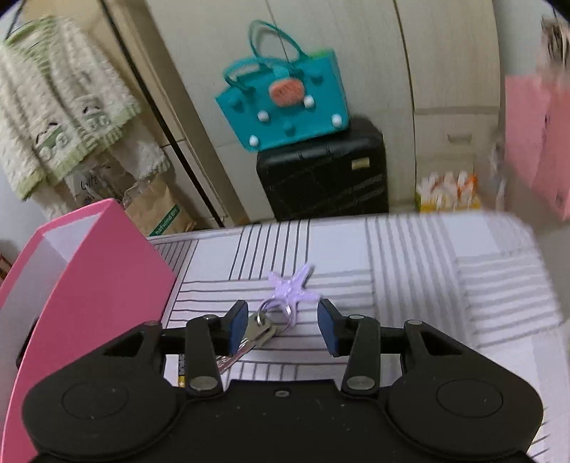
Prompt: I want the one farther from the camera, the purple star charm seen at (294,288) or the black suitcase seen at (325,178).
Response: black suitcase

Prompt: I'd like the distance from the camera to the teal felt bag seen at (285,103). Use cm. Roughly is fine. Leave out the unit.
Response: 57

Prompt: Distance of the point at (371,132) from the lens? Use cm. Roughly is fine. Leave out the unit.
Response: 62

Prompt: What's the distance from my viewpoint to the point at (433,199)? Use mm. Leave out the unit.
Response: 836

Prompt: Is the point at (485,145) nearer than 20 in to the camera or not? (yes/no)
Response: No

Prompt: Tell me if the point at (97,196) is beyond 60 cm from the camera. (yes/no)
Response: Yes

